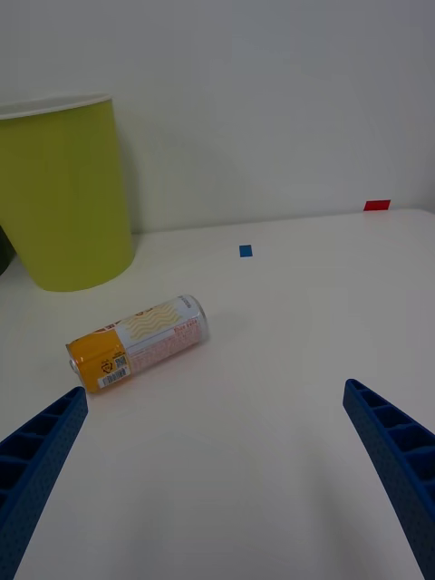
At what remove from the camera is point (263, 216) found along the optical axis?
2.095 feet

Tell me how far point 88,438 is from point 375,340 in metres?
0.292

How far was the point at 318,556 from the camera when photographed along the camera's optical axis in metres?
0.217

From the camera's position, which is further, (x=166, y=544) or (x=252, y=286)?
(x=252, y=286)

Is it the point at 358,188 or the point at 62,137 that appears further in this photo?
the point at 358,188

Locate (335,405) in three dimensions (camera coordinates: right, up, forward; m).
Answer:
(0.105, -0.098, 0.307)

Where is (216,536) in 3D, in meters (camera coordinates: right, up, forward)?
(0.002, -0.160, 0.232)

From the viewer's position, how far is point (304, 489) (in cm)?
25.1

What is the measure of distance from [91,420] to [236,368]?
0.464 feet

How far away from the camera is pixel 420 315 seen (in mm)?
393

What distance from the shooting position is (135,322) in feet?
1.133

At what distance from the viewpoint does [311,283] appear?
465mm

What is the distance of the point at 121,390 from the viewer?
0.342 meters

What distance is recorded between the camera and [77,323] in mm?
436

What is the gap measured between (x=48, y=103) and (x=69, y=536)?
1.759ft

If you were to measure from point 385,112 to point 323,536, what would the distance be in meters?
0.576

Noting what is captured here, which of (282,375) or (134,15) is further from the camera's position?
(134,15)

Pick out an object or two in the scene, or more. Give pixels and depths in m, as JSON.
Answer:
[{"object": "can", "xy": [139, 342], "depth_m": 0.334}]
